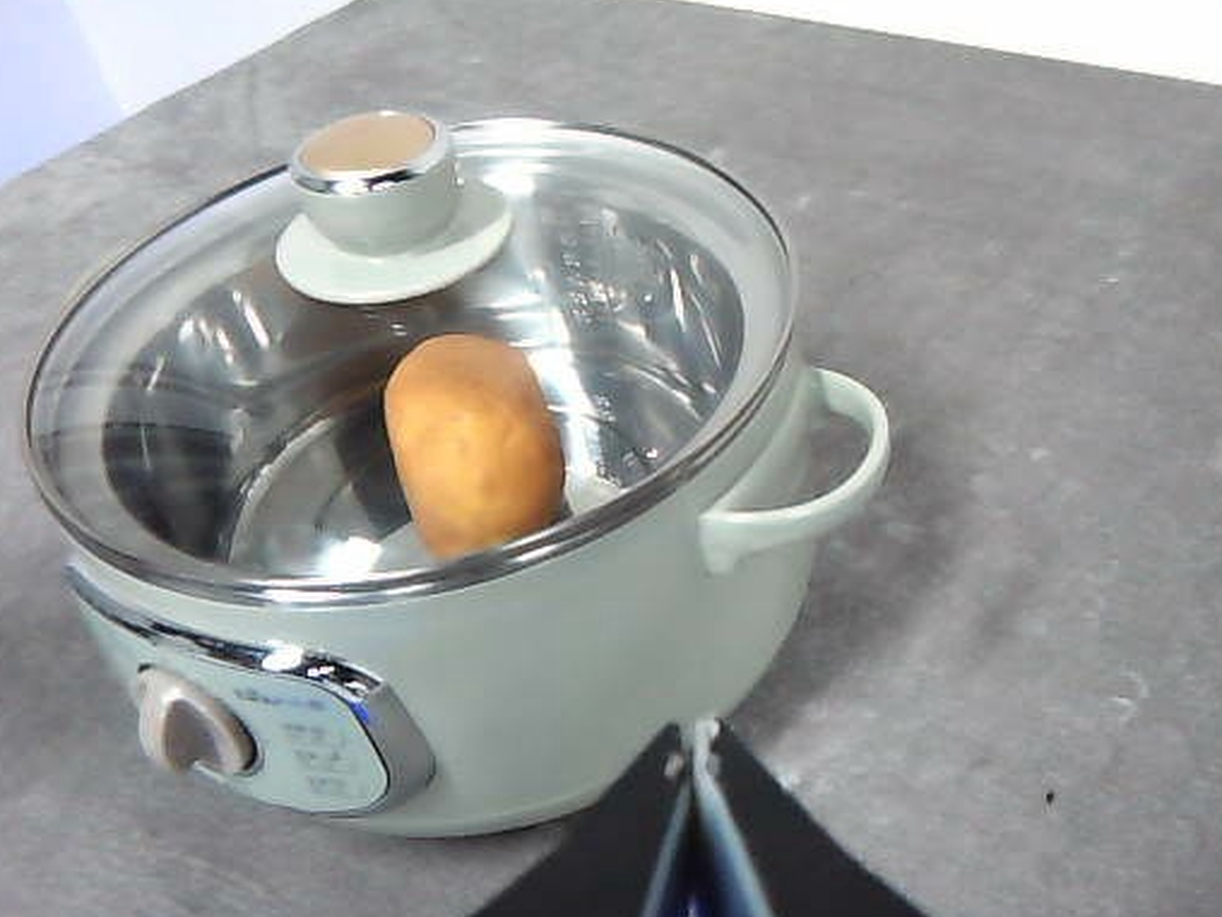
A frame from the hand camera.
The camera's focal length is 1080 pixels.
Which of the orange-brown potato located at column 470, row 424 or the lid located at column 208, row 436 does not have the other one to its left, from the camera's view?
the lid
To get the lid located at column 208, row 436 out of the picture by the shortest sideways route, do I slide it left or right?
left
